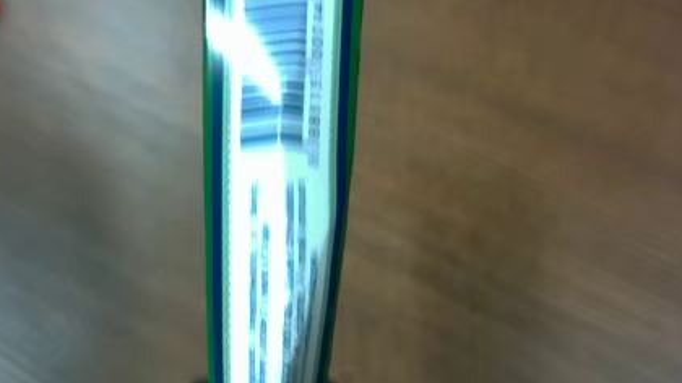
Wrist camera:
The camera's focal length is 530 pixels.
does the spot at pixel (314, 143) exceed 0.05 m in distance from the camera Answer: yes
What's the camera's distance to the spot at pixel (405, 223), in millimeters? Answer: about 196 mm
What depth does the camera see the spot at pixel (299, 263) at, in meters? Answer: about 0.075 m
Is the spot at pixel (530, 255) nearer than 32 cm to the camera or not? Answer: yes
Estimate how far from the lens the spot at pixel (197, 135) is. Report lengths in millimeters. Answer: about 202 mm
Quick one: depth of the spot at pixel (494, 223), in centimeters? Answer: about 19.5 cm
